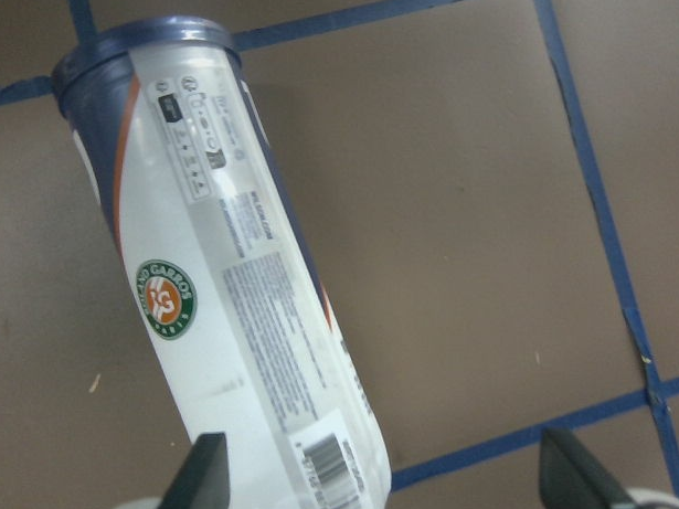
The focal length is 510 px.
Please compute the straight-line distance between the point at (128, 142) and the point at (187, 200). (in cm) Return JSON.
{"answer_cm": 3.0}

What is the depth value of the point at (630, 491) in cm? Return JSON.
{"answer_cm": 28.0}

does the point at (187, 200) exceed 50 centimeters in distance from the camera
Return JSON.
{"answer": false}

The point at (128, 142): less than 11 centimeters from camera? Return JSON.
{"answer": false}

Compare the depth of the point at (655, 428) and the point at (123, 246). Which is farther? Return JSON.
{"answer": "point at (655, 428)"}

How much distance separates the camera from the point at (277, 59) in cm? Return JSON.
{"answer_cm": 26.4}

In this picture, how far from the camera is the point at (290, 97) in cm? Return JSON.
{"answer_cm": 26.5}

